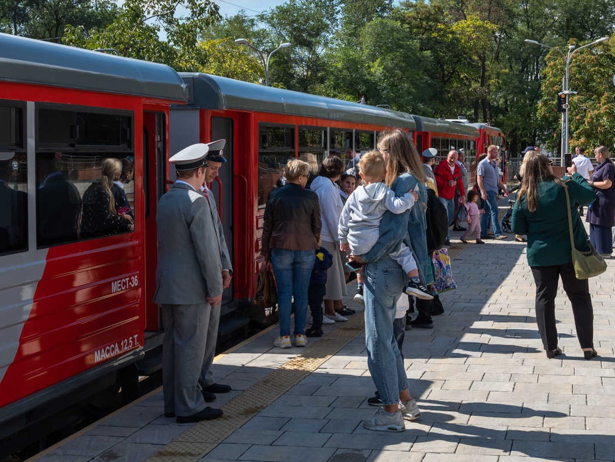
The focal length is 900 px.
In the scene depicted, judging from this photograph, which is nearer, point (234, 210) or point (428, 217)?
point (428, 217)

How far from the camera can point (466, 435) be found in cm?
559

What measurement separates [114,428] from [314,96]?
23.3 feet

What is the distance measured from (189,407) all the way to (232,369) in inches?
59.0

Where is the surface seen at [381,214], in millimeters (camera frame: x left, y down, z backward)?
(-466, -106, -5622)

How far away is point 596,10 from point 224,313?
56.9 m

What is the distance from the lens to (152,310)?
779 centimetres

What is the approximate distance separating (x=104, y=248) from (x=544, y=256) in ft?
11.6

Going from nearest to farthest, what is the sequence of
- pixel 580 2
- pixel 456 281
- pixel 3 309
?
pixel 3 309, pixel 456 281, pixel 580 2

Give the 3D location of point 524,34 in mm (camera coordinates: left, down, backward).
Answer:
(-14570, -13206, -59010)

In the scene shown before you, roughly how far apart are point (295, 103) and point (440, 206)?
410cm

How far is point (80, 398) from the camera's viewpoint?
6.32 metres

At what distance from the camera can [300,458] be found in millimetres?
5226

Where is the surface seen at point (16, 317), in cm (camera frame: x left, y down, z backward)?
(171, 50, -543)

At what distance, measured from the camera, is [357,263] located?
580 centimetres

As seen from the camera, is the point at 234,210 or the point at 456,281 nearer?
the point at 234,210

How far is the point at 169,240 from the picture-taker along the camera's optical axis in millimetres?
5962

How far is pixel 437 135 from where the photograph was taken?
22612 millimetres

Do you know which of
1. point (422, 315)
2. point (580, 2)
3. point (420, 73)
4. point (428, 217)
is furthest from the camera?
point (580, 2)

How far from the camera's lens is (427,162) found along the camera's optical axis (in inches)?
546

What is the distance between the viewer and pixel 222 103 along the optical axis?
8.54 metres

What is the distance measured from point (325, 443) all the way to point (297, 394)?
117 cm
